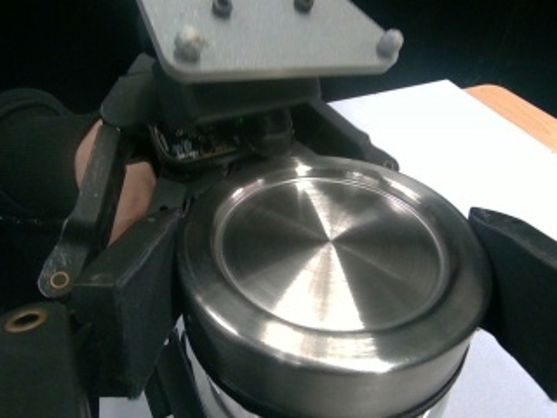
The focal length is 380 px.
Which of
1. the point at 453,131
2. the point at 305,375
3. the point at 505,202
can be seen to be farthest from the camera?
the point at 453,131

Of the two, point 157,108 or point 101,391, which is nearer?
point 101,391

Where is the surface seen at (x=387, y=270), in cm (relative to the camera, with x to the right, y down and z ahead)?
(2.3, 1.3, 8.0)

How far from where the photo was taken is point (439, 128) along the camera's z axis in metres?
0.470

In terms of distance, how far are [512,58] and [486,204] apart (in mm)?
1262

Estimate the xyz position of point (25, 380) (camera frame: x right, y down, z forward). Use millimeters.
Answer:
(-33, 22, 50)

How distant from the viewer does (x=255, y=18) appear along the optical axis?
85mm

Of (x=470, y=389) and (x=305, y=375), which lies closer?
(x=305, y=375)

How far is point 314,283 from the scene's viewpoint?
0.256ft

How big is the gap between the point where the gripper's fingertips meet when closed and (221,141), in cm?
4.6

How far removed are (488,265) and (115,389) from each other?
0.259 feet

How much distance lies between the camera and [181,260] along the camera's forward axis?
3.23 inches

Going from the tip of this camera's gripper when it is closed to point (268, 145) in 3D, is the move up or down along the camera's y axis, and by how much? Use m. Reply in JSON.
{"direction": "up", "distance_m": 0.029}

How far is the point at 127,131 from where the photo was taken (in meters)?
0.124

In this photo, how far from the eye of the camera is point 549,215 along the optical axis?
358 mm

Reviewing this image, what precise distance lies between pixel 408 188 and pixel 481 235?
21 mm

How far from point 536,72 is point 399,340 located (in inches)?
68.12

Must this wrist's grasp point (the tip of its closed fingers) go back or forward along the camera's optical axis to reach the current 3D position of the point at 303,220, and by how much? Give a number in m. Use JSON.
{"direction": "back", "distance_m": 0.021}

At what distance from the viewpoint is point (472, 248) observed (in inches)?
3.32

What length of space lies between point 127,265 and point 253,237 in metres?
0.029

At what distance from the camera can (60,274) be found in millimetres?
109

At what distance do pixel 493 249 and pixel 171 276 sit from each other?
0.072 metres

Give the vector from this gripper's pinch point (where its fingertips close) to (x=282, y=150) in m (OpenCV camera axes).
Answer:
(-0.011, -0.027, 0.025)

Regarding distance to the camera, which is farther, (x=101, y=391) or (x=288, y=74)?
(x=288, y=74)

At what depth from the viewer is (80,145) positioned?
0.192 meters

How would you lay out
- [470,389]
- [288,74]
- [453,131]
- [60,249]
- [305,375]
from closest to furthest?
[305,375], [288,74], [60,249], [470,389], [453,131]

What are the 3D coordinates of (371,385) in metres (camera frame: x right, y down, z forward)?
(0.016, 0.030, 0.065)
